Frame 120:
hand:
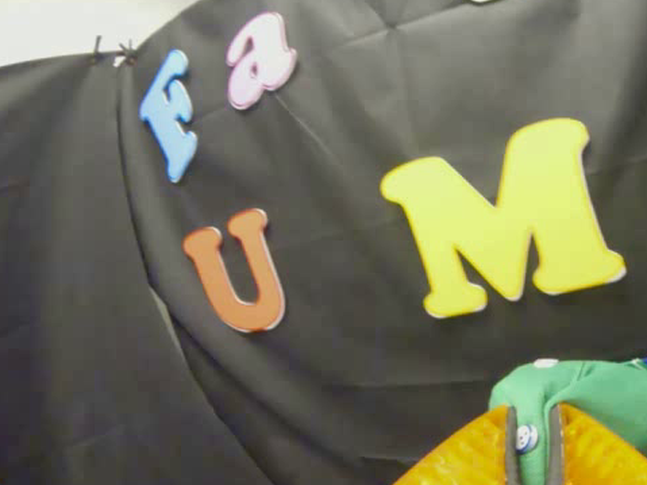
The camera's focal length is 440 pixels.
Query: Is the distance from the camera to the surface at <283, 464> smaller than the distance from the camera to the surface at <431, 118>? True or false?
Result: False.
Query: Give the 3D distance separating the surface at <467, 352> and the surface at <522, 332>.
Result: 4.5 inches.
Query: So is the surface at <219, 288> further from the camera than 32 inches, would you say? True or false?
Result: True.
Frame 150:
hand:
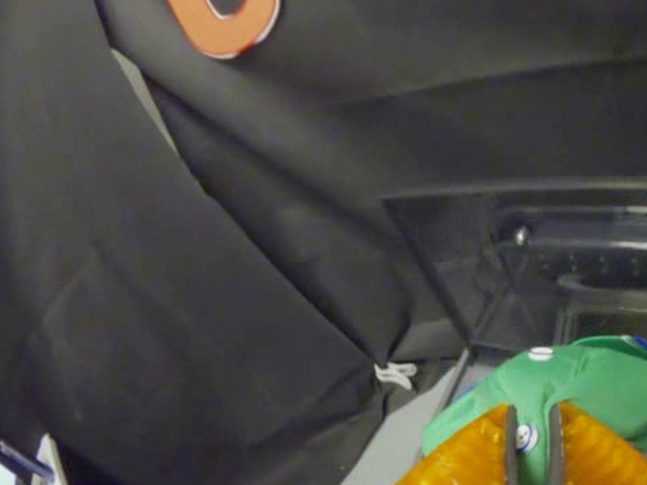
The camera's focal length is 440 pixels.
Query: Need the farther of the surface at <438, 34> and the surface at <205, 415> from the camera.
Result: The surface at <205, 415>.
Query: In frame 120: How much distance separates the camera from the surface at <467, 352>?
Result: 28.9 inches.
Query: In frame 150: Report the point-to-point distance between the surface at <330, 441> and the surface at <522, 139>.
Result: 43.9 inches.
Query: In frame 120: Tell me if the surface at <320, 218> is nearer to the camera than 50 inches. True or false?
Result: True.
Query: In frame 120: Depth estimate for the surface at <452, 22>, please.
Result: 24.4 inches.
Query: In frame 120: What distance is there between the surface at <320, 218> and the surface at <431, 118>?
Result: 11.8 inches.
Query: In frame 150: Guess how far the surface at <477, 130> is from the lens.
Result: 21.3 inches.
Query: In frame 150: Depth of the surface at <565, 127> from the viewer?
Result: 18.1 inches.
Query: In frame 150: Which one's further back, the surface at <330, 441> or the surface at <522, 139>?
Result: The surface at <330, 441>.
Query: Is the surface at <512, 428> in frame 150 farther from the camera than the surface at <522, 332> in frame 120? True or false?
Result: False.
